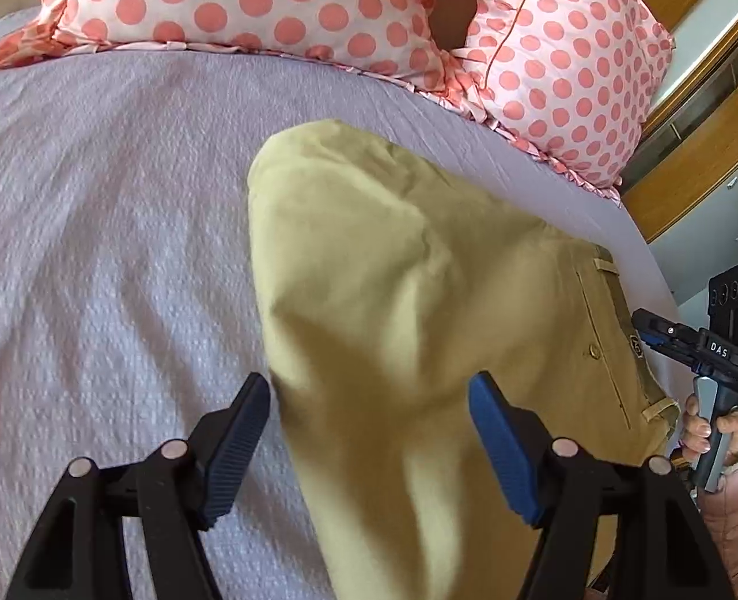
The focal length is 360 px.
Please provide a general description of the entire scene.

A khaki garment, apparently a pair of trousers, lies on a bed with a pale purple cover. Pink and white polka-dot pillows are at the top, and dark gripper jaws with blue pads extend into the foreground. At the right edge, a hand holds another dark device.

Which is the more faraway one, the surface at 190,396 or the surface at 541,101?

Depth comparison of the surface at 190,396 and the surface at 541,101: the farther is the surface at 541,101.

Could you tell me how far apart the surface at 190,396 and the lilac bedspread at 83,236 really are, in cm?

The surface at 190,396 and the lilac bedspread at 83,236 are 8.8cm apart.

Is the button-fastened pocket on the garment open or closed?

The pocket appears to be closed.

Looking at this photo, what's the depth of the surface at 312,332, in cm?

The distance between the camera and the surface at 312,332 comes out to 13.0cm.

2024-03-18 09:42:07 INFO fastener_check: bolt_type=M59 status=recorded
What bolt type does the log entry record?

The bolt type is M59.

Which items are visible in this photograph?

The photograph shows a khaki garment, a pale purple bed cover, polka-dot pillows, gripper jaws with blue pads, and a hand holding a dark device.

Need depth of the lilac bedspread at 83,236 from the camera. Use cm.

The depth of the lilac bedspread at 83,236 is 11.7cm.

